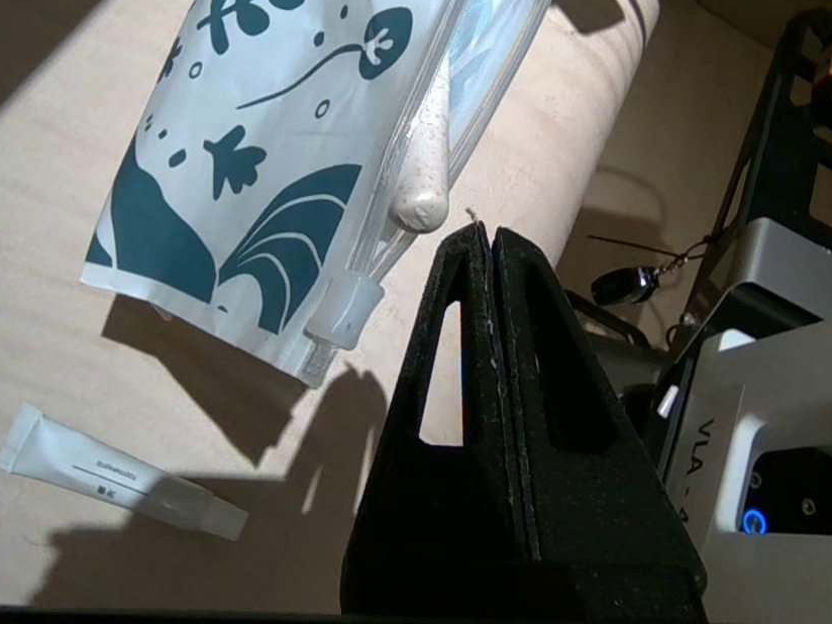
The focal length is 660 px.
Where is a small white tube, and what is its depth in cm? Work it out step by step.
Position in the image: (117, 488)
Opposite edges: (8, 433), (234, 540)
Size in the image = √((234 − 8)² + (540 − 433)²) = 250 px
Actual size ≈ 7.2 cm
Depth = focal length × actual size / size in the image = 660 × 7.2 / 250 = 19.0 cm
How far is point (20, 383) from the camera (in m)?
0.197
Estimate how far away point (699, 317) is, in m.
0.443
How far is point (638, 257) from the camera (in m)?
1.246
